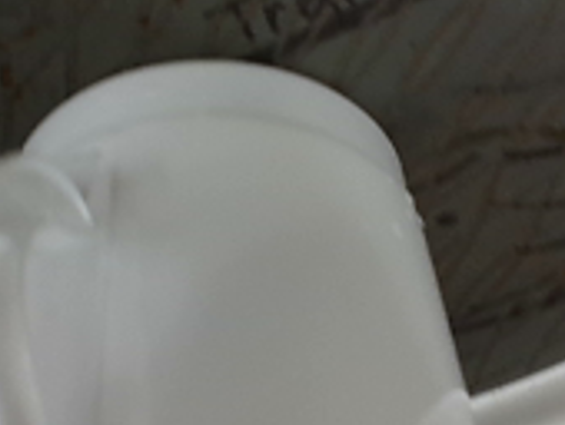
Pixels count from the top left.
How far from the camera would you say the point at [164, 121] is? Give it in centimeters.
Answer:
13.3 centimeters
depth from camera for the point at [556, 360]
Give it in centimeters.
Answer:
20.2 centimeters
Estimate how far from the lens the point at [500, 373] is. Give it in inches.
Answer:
8.1 inches
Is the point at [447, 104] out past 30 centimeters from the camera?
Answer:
no
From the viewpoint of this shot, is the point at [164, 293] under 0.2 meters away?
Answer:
yes
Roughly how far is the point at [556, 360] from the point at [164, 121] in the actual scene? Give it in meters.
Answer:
0.105 meters
